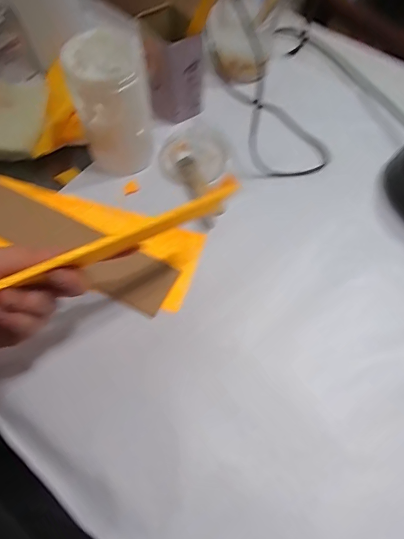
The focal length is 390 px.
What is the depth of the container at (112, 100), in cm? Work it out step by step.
Opposite edges: (95, 27), (129, 175)
True span ≈ 17.5 cm
Apparent span = √((129 − 95)² + (175 − 27)²) = 152 px
Depth = focal length × true span ÷ apparent span = 390 × 17.5 ÷ 152 = 44.9 cm
